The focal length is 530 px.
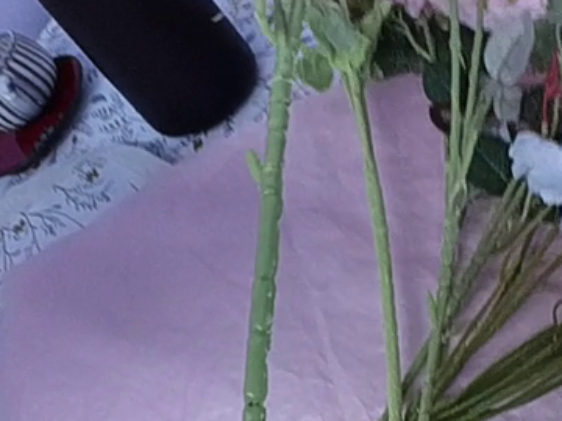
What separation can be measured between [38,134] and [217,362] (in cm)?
33.1

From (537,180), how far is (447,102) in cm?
7.6

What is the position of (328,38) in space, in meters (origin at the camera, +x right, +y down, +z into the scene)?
(0.028, -0.099, 0.294)

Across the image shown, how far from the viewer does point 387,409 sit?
23.1 cm

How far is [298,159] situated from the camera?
34.1cm

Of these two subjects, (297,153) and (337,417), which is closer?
(337,417)

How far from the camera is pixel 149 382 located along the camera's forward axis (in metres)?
0.304

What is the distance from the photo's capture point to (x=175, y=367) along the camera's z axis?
0.303 metres

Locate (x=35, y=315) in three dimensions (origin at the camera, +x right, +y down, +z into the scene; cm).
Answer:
(-19.1, 8.1, 37.7)

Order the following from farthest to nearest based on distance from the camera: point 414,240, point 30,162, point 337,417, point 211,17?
point 30,162, point 211,17, point 414,240, point 337,417

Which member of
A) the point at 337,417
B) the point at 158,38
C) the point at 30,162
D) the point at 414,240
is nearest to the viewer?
the point at 337,417

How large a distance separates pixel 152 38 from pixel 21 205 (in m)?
0.239

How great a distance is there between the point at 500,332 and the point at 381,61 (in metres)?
0.190

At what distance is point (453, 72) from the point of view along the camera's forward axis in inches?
10.12

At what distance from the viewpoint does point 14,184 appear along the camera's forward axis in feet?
1.580

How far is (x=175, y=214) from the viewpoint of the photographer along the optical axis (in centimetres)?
35.9

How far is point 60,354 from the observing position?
0.346m

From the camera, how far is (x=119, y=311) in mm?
343

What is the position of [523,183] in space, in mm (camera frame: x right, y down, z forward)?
(117, -14, 239)

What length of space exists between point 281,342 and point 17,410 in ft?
0.702

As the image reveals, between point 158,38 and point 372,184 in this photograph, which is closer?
point 372,184

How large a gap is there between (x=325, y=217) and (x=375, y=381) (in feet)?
0.337

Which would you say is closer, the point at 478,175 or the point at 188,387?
the point at 478,175
